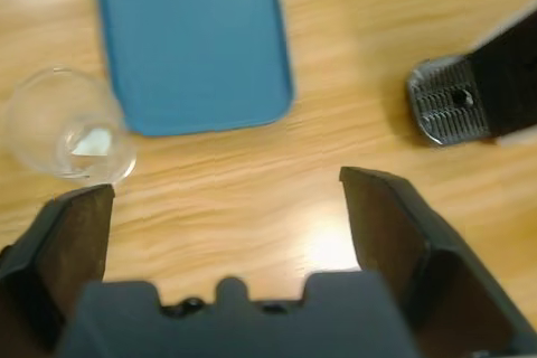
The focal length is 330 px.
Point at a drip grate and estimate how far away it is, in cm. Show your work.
Location: (450, 111)
Edges: (432, 61), (458, 142)
Span in pixels = √((458 - 432)² + (142 - 61)²) = 85 px
True span ≈ 8.3 cm
Depth = focal length × true span / span in pixels = 330 × 8.3 / 85 = 32.2 cm
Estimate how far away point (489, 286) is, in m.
0.066
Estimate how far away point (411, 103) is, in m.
0.319
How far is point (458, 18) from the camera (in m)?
0.352
